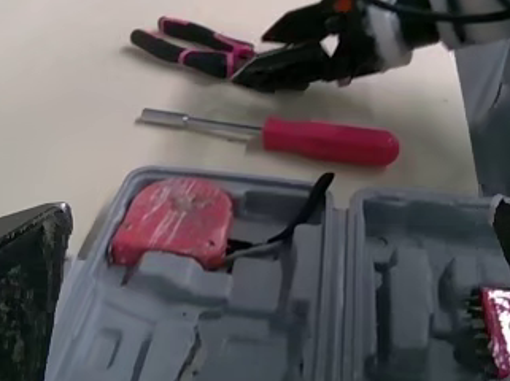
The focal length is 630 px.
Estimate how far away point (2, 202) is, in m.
0.359
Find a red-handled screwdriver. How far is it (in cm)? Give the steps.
Pixel: (324, 142)
Opposite edges: (138, 120), (399, 149)
Apparent size = √((399 - 138)² + (149 - 120)²) = 263 px
True size ≈ 17.1 cm
Depth = focal length · true size / apparent size = 630 · 17.1 / 263 = 41.0 cm
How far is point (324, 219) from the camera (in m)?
0.324
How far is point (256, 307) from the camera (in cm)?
29.2
